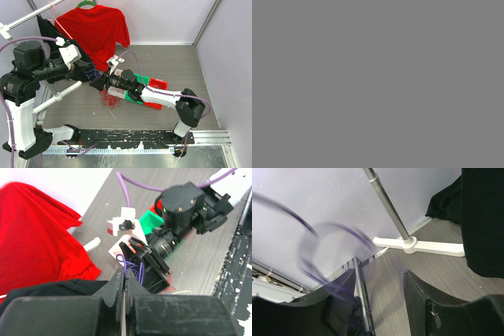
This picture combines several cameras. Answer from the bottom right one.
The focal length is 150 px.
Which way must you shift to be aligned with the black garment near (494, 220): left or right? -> right
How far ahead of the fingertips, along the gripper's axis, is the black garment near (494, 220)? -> 5.7 cm
